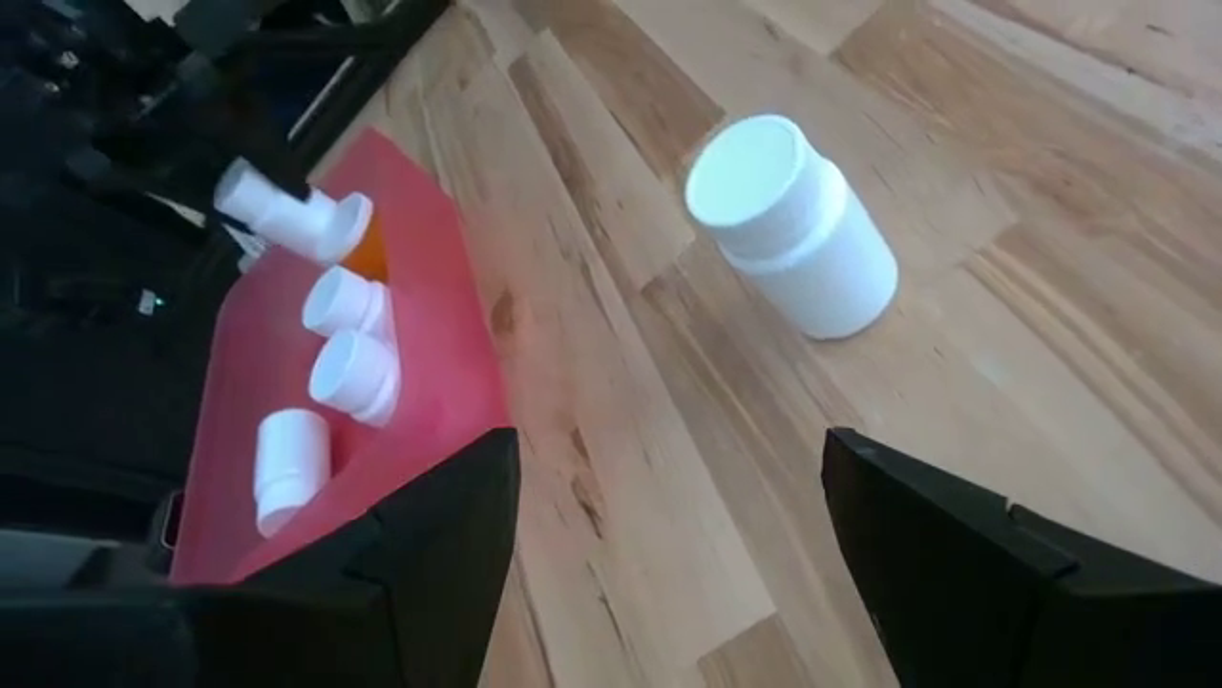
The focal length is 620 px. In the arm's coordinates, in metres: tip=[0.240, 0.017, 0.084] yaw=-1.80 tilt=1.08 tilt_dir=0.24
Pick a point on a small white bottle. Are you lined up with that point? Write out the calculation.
Small white bottle: at (778, 209)
Spot straight below the gripper: (889, 550)
Gap right in the image ≈ 0.013 m (measured parallel to the ground, though from here the point appears left of the landing spot)
Gap up in the image ≈ 0.071 m
Image right, in the arm's axes = (cos(yaw), sin(yaw)) = (cos(-1.80), sin(-1.80)) = (-0.227, -0.974)
Image up, in the arm's axes = (-sin(yaw), cos(yaw)) = (0.974, -0.227)
Move = gap right * image right + gap up * image up = 0.013 * (-0.227, -0.974) + 0.071 * (0.974, -0.227) = (0.066, -0.029) m
Target = tip + move = (0.240, 0.017) + (0.066, -0.029) = (0.306, -0.012) m
Length of the move = sqrt(0.066^2 + (-0.029)^2) = 0.072 m
Lined up (within 0.02 m)? 0.072 >= 0.02, so no
